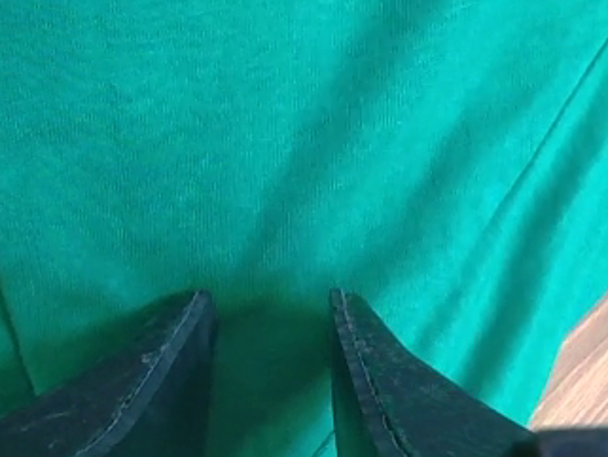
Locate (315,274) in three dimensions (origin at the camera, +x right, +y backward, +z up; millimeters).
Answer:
(2, -153, -9)

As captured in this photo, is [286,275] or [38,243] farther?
[286,275]

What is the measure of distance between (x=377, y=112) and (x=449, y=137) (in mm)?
23

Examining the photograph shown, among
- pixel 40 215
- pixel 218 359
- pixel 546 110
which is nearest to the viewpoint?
pixel 40 215

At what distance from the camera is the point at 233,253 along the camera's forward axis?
0.471 feet

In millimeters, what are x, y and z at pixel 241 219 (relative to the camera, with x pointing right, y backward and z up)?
(-12, -143, 2)

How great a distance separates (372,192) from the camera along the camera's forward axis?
15.7 centimetres

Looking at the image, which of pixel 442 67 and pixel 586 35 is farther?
pixel 586 35

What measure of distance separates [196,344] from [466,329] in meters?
0.079

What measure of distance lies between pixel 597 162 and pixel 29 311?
14.8 centimetres

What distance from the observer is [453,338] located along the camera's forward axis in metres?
0.178

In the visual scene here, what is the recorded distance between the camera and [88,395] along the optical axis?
91mm

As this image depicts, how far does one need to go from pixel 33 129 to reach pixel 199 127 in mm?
30

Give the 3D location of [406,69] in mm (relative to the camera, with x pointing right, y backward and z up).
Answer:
(22, -156, 34)

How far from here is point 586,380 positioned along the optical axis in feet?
0.784

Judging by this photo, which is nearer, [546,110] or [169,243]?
[169,243]

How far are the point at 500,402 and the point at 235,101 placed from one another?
105 millimetres

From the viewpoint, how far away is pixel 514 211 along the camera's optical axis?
18.5 centimetres

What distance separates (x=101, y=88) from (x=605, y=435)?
10.6 cm

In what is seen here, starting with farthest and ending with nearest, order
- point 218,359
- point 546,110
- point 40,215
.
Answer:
1. point 546,110
2. point 218,359
3. point 40,215

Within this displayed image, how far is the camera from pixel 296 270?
151 mm

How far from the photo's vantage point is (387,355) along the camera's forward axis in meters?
0.106

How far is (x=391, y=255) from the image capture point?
16.2 cm
